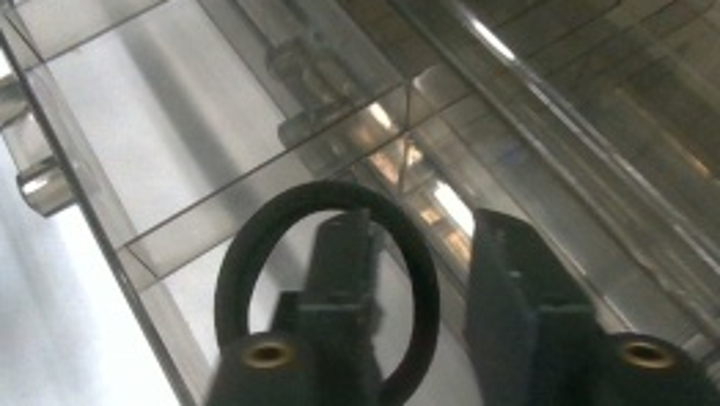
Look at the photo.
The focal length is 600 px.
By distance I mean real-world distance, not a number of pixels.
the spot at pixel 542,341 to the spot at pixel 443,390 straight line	11.5 centimetres
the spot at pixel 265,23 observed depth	25.2 centimetres
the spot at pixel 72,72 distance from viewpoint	24.4 centimetres
